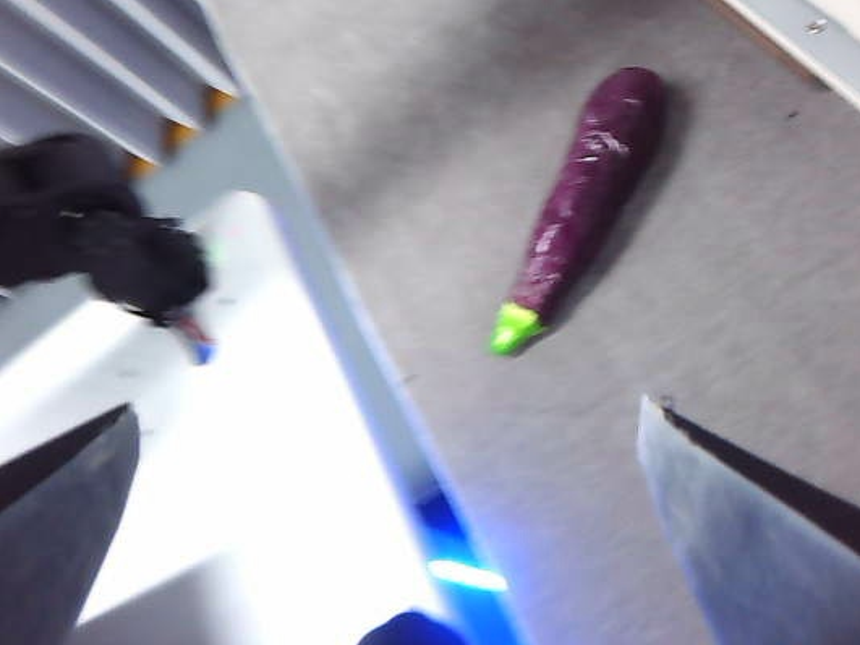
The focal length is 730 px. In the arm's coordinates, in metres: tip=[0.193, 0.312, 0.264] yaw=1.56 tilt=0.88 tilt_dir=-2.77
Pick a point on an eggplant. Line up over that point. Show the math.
Eggplant: at (582, 205)
Where the gripper would land: (611, 542)
Gap right in the image ≈ 0.008 m, ignoring height (the point only appears left of the landing spot because of the viewpoint)
Gap up in the image ≈ 0.162 m
Image right, in the arm's axes = (cos(yaw), sin(yaw)) = (cos(1.56), sin(1.56)) = (0.011, 1.000)
Image up, in the arm's axes = (-sin(yaw), cos(yaw)) = (-1.000, 0.011)
Move = gap right × image right + gap up × image up = 0.008 × (0.011, 1.000) + 0.162 × (-1.000, 0.011) = (-0.162, 0.010) m
Target = tip + move = (0.193, 0.312) + (-0.162, 0.010) = (0.031, 0.322) m
Length of the move = √((-0.162)² + 0.010²) = 0.162 m
Lined up before the move (within 0.02 m)? 0.162 ≥ 0.02, so no
